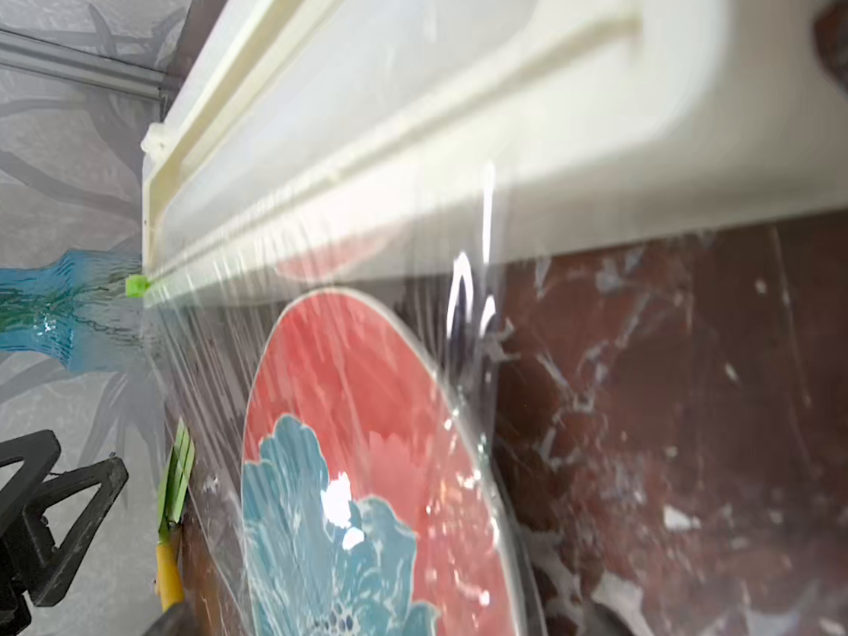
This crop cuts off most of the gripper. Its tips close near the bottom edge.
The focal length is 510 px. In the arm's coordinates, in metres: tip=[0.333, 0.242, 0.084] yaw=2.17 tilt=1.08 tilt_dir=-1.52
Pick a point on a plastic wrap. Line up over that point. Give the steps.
Plastic wrap: pixel (331, 380)
Spot straight below the gripper: (632, 541)
Error right in the image ≈ -0.136 m
Error up in the image ≈ 0.031 m
Image right, in the arm's axes = (cos(yaw), sin(yaw)) = (cos(2.17), sin(2.17)) = (-0.564, 0.826)
Image up, in the arm's axes = (-sin(yaw), cos(yaw)) = (-0.826, -0.564)
Move = error right × image right + error up × image up = -0.136 × (-0.564, 0.826) + 0.031 × (-0.826, -0.564) = (0.051, -0.130) m
Goal = tip + move = (0.333, 0.242) + (0.051, -0.130) = (0.384, 0.112) m
Distance to move = √(0.051² + (-0.130)²) = 0.140 m
Lined up before the move (within 0.02 m)? 0.140 ≥ 0.02, so no
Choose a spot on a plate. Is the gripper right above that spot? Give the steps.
Plate: pixel (376, 532)
Spot straight below the gripper: (632, 541)
Error right in the image ≈ -0.107 m
Error up in the image ≈ -0.027 m
Image right, in the arm's axes = (cos(yaw), sin(yaw)) = (cos(2.17), sin(2.17)) = (-0.564, 0.826)
Image up, in the arm's axes = (-sin(yaw), cos(yaw)) = (-0.826, -0.564)
Move = error right × image right + error up × image up = -0.107 × (-0.564, 0.826) + (-0.027) × (-0.826, -0.564) = (0.083, -0.073) m
Goal = tip + move = (0.333, 0.242) + (0.083, -0.073) = (0.416, 0.169) m
Distance to move = √(0.083² + (-0.073)²) = 0.111 m
Lined up (within 0.02 m)? 0.111 ≥ 0.02, so no
